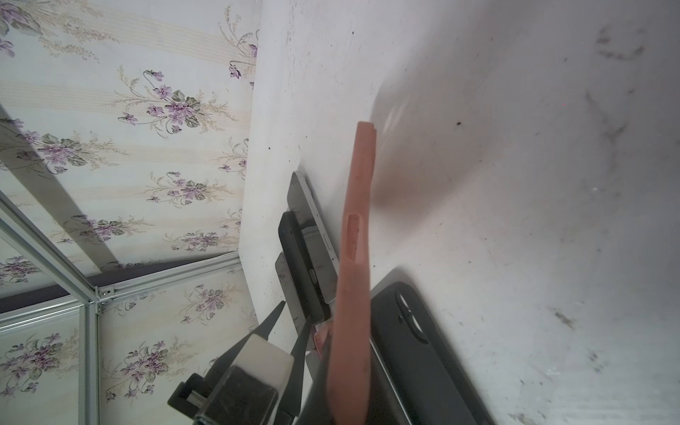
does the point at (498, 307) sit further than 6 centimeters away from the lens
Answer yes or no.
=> Yes
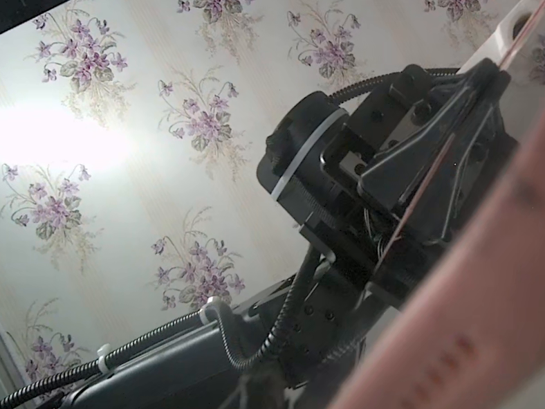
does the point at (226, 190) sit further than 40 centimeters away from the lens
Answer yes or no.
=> Yes
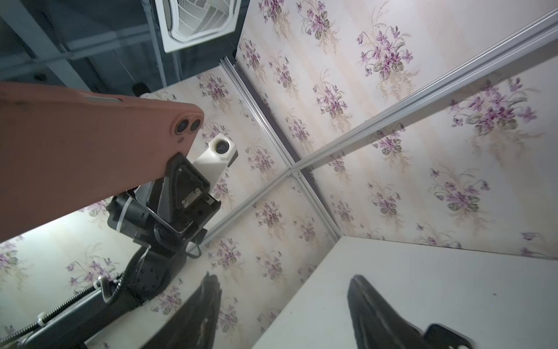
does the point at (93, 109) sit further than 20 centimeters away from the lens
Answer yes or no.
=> No
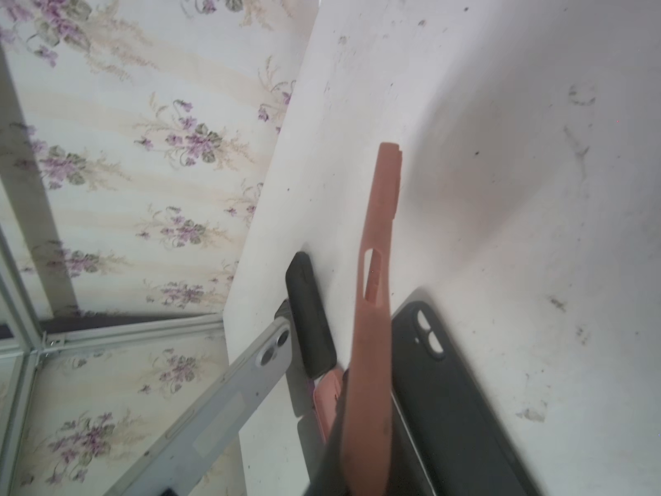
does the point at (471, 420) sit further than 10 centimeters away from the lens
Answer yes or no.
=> Yes
